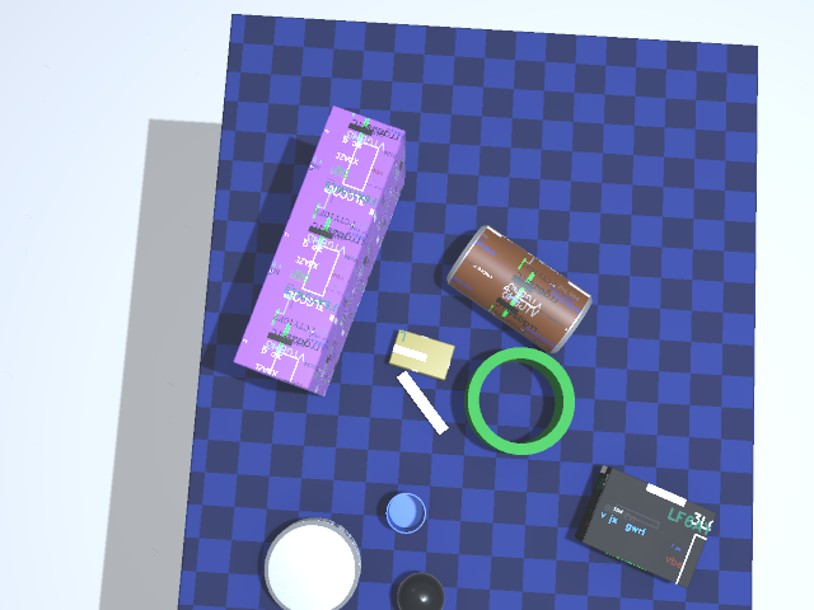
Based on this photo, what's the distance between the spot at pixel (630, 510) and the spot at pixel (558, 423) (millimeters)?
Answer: 99 mm
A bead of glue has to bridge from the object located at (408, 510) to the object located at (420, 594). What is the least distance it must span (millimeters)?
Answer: 37 mm
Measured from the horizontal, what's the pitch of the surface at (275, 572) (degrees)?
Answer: 2 degrees
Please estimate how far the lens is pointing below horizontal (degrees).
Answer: 82 degrees
